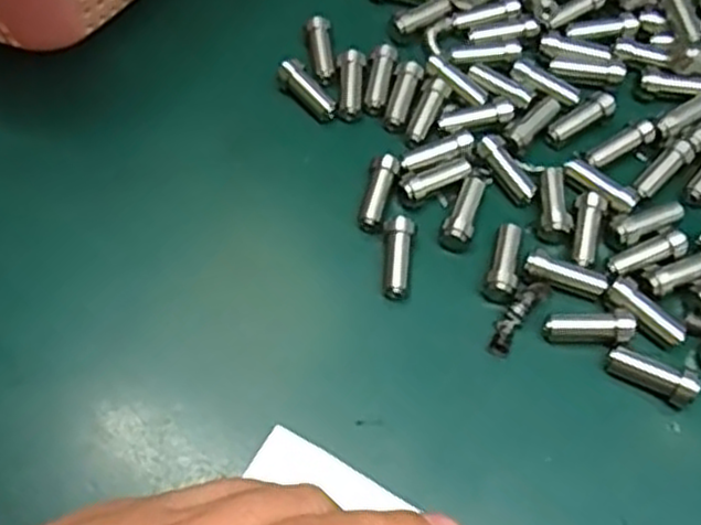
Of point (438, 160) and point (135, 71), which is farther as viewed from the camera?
point (135, 71)

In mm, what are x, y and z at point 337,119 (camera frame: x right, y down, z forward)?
(-5, -54, 306)

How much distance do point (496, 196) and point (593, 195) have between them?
3.3cm

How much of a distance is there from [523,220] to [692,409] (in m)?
0.081

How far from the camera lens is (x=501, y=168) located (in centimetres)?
29.1

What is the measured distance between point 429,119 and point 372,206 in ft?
0.149

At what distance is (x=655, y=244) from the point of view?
27.7 cm

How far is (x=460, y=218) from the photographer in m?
0.279

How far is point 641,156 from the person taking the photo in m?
0.303

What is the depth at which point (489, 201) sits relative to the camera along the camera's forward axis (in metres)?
0.291

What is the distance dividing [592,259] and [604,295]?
0.044ft

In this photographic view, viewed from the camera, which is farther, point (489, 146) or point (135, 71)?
point (135, 71)

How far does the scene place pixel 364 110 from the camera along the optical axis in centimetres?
30.6

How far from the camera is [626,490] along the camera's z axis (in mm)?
248

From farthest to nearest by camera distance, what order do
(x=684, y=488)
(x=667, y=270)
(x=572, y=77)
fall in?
(x=572, y=77) → (x=667, y=270) → (x=684, y=488)

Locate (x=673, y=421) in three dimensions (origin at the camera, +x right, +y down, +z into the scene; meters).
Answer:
(0.099, 0.049, 0.256)

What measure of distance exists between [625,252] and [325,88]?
4.91 inches

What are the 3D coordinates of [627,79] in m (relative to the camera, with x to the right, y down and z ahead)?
(0.104, -0.069, 0.312)

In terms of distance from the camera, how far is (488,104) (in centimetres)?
30.2

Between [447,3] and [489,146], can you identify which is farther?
[447,3]

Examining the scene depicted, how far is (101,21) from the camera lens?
0.311 metres

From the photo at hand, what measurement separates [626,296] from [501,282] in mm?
39

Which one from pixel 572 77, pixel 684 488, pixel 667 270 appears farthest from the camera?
pixel 572 77
